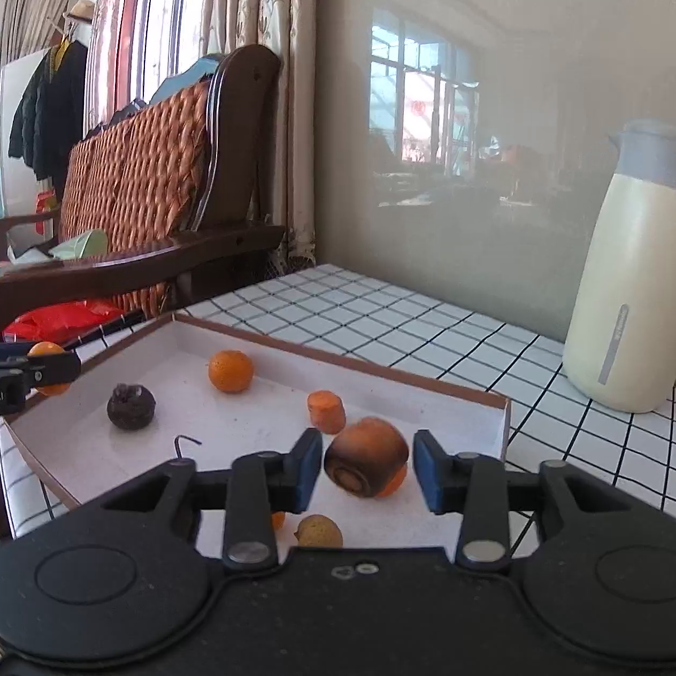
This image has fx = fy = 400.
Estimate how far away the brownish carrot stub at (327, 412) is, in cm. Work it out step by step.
Actual span ≈ 2.6 cm
Edge pixels: (309, 416), (343, 409)
Span in pixels = √((343 − 309)² + (416 − 409)²) = 35 px
Distance from the camera = focal length × actual span ÷ span in pixels = 400 × 2.6 ÷ 35 = 29.7 cm
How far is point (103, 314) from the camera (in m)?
0.673
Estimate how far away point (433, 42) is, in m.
0.448
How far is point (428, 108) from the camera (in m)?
0.499
